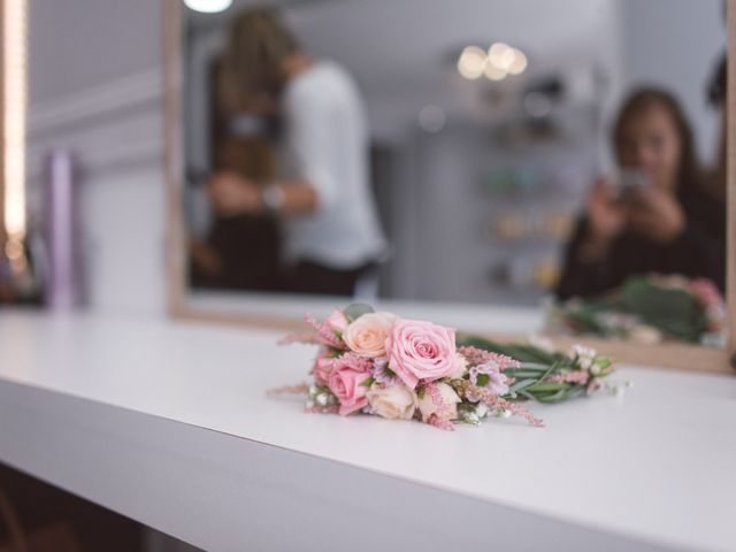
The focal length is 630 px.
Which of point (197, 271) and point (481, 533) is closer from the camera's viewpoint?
point (481, 533)

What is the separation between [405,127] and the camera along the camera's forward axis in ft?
3.50

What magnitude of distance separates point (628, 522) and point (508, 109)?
856 mm

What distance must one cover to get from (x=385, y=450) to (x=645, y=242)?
91 centimetres

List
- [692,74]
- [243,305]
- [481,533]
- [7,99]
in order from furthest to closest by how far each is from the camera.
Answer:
1. [7,99]
2. [243,305]
3. [692,74]
4. [481,533]

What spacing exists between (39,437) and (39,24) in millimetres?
1410

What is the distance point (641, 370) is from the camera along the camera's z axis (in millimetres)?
745

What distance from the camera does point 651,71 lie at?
1105mm

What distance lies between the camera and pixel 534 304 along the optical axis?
1.06 m

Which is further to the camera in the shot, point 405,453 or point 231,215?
point 231,215

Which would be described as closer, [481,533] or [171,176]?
[481,533]

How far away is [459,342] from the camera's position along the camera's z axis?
57 centimetres

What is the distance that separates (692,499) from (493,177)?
2.50ft

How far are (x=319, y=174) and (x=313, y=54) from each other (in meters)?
0.22

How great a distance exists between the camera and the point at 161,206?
1.38 meters

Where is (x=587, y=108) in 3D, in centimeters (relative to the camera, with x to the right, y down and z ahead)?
(40, -30, 115)

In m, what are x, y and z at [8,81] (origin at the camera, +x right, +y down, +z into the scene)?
(-0.97, -0.53, 1.71)

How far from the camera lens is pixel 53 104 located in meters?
1.60

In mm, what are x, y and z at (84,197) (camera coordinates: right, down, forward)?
(-695, -193, 1551)

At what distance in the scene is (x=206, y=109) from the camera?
1.27m

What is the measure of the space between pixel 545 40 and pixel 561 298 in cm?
44

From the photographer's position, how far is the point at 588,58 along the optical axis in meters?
1.11

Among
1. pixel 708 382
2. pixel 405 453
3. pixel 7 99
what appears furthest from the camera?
pixel 7 99
